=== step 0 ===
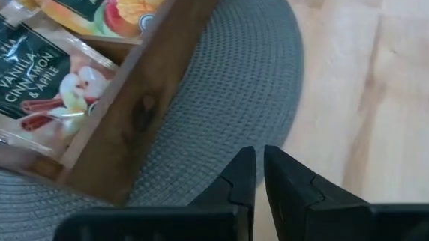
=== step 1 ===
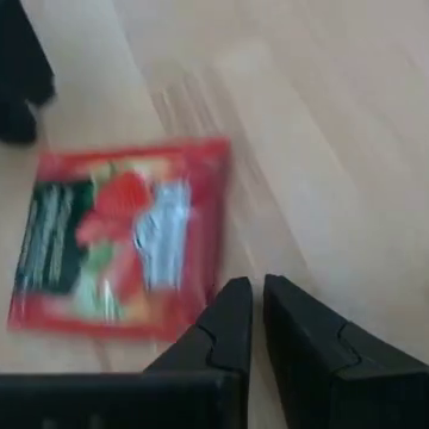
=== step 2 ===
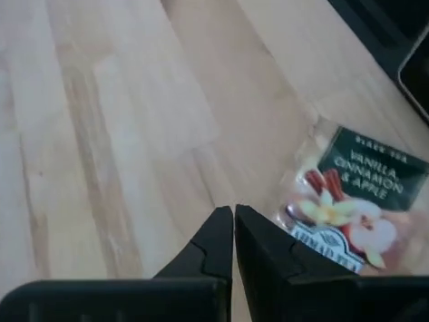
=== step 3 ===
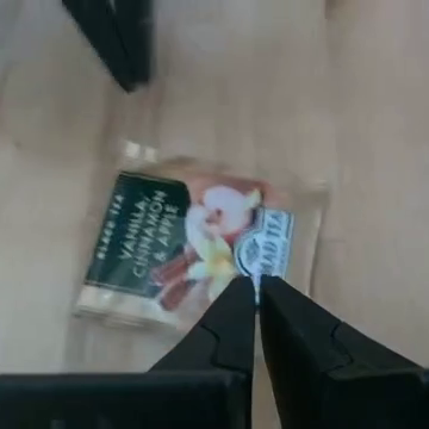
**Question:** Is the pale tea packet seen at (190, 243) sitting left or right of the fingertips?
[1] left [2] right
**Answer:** 1

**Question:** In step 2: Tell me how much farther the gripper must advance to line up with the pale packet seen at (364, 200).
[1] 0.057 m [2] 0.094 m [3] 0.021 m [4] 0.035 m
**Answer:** 3

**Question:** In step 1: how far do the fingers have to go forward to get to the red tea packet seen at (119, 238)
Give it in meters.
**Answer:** 0.008 m

